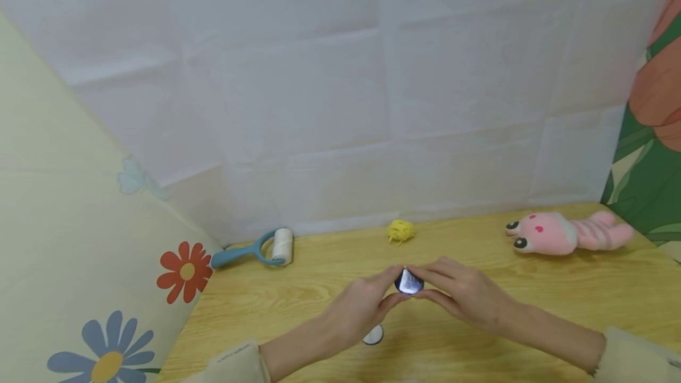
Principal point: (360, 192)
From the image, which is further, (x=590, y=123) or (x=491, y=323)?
(x=590, y=123)

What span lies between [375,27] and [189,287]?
2.253 ft

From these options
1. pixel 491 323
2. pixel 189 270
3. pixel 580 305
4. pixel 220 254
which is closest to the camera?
pixel 491 323

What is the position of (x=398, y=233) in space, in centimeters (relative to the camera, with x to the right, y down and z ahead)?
(9.3, 11.3, 63.7)

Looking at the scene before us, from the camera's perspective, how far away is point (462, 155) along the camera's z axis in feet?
1.90

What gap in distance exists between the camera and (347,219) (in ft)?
2.24

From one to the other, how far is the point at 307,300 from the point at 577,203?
0.70 metres

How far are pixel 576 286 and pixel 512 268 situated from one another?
10.7 centimetres

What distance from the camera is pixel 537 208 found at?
0.66 m

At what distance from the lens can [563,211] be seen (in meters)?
0.66

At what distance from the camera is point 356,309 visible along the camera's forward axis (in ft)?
1.05

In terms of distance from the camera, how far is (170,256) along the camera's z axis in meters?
0.54

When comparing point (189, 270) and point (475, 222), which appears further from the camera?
point (475, 222)

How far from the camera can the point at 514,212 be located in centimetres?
68.3

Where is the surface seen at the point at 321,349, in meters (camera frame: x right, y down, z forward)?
(-0.044, 0.197, 0.294)

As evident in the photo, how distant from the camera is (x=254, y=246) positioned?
2.162ft

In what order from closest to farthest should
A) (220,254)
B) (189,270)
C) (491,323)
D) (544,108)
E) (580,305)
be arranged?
(491,323), (580,305), (544,108), (189,270), (220,254)

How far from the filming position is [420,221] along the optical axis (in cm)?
69.2

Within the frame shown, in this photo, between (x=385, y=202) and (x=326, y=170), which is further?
(x=385, y=202)

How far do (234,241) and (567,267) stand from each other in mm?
794

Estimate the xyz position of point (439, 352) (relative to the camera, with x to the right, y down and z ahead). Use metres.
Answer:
(0.134, 0.300, 0.441)

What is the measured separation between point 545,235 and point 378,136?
40.9 centimetres

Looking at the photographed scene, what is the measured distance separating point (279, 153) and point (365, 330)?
1.338 ft
